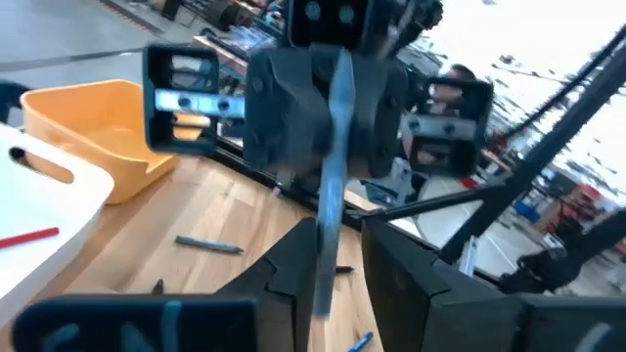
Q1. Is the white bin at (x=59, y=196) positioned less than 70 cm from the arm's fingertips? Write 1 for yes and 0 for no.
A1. 1

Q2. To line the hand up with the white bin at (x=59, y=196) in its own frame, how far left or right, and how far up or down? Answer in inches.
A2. left: 10.1, then down: 2.5

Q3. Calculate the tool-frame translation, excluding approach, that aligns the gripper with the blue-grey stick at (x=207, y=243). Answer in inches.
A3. left: 5.9, then down: 6.4

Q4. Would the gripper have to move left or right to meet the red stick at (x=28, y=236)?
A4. left

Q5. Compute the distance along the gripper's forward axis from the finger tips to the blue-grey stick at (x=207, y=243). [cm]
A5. 25.6

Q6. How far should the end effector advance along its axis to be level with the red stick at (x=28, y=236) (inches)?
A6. 6.1

